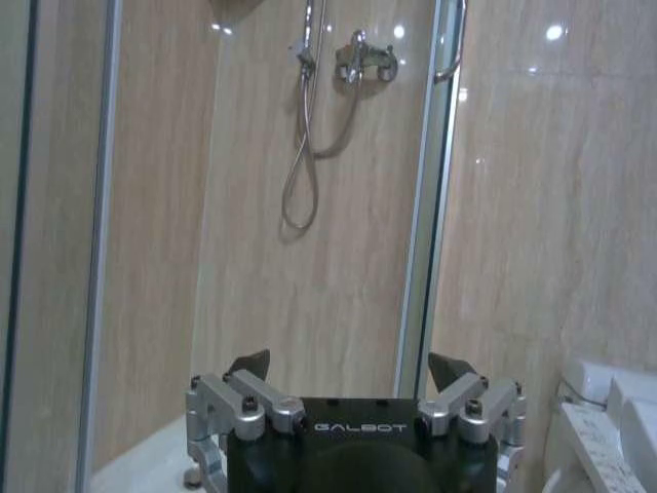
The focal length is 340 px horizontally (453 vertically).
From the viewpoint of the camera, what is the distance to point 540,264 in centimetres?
99.1

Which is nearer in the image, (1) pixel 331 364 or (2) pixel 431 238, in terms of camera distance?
(2) pixel 431 238

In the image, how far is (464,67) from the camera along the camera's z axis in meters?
1.045

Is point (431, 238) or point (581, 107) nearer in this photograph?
point (431, 238)

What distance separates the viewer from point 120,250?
3.095 ft

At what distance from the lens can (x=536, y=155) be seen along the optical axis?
1006mm

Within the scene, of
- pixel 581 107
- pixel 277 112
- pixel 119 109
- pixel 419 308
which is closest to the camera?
pixel 419 308

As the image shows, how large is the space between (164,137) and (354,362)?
81.7 centimetres

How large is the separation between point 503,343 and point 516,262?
18.7cm

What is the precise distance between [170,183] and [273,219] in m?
0.345

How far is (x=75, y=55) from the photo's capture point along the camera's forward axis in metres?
0.775

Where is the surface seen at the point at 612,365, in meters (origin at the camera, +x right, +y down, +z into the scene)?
(0.777, 0.240, 0.932)

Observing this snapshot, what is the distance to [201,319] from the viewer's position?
4.100ft

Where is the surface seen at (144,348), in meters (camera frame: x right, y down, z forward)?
(-0.598, 0.233, 1.057)

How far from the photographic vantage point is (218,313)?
4.051ft

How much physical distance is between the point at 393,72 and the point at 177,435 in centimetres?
120.5

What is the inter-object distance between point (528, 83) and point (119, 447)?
58.67 inches

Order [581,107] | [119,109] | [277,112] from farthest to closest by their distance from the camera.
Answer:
[277,112], [581,107], [119,109]

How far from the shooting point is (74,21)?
2.449 feet

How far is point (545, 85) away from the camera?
100.6 centimetres

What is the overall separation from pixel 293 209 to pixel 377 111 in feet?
1.243

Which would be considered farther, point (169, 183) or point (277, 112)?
point (277, 112)

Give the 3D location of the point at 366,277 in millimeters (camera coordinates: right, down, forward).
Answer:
(111, 68, 1111)
